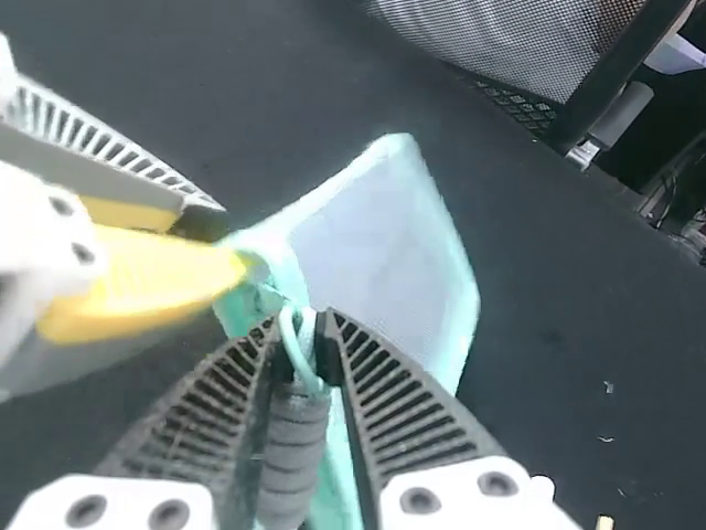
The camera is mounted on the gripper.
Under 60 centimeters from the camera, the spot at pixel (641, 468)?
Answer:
yes
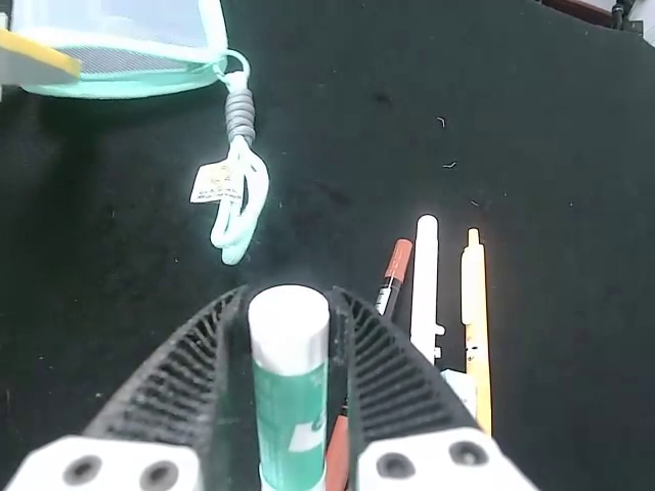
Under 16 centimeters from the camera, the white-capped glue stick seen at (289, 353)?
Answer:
yes
